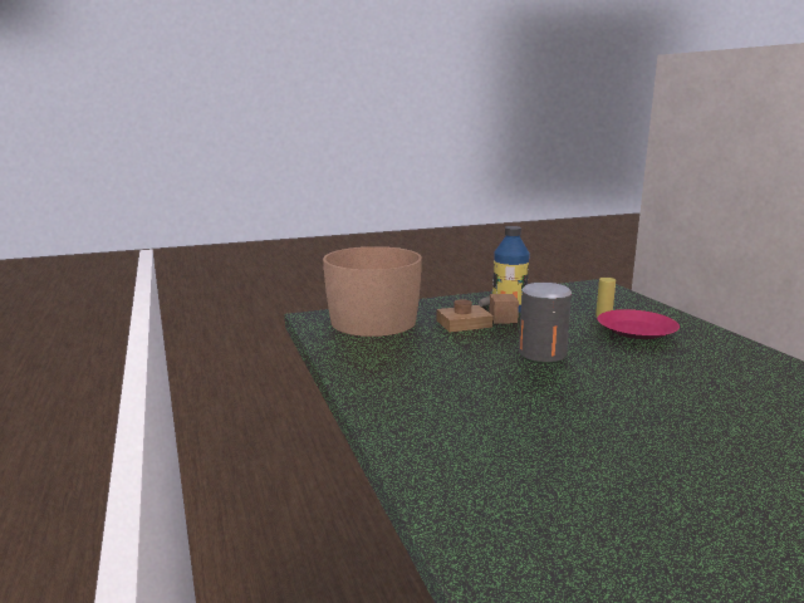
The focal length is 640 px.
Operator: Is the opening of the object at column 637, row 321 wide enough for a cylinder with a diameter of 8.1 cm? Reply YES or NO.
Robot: YES.
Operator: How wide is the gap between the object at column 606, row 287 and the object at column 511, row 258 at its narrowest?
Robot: 12.8 cm.
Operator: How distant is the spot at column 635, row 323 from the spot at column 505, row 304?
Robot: 23.3 cm.
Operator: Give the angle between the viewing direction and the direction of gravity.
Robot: 72 deg.
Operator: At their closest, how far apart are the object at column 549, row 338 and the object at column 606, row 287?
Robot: 19.2 cm.
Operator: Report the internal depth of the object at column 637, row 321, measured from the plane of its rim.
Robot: 1.4 cm.
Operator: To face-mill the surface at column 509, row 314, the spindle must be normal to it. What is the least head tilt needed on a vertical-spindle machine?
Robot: 90 deg.
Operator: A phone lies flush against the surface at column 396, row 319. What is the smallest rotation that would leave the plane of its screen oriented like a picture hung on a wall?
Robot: 7 deg.
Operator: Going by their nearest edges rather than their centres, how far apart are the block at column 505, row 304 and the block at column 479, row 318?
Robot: 0.9 cm.
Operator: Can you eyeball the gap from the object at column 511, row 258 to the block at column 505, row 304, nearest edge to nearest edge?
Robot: 1.6 cm.
